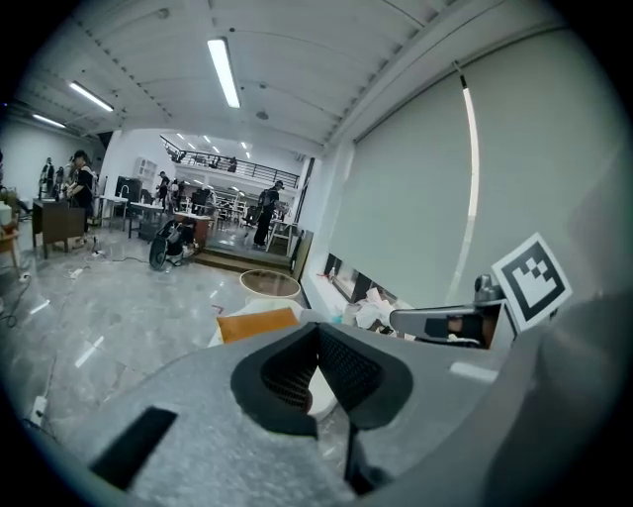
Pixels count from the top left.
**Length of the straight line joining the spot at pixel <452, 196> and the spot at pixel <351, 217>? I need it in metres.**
1.18 m.

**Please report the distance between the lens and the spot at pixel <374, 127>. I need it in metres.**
1.58 m.

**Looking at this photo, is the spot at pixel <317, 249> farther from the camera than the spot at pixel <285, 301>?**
Yes.

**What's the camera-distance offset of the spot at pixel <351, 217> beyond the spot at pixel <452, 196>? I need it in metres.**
1.13 m.

